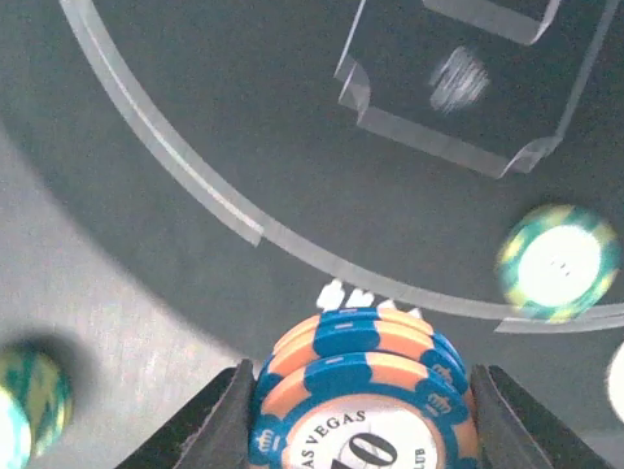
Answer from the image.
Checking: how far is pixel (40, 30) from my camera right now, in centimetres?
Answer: Close to 19.0 cm.
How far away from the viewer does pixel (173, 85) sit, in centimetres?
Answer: About 19.0 cm.
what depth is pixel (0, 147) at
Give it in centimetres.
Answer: Somewhere near 20.0 cm.
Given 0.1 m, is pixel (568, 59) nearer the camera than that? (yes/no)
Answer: no
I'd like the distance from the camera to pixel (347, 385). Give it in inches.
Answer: It's 3.0 in away.
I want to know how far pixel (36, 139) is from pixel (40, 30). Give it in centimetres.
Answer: Approximately 4.0 cm.
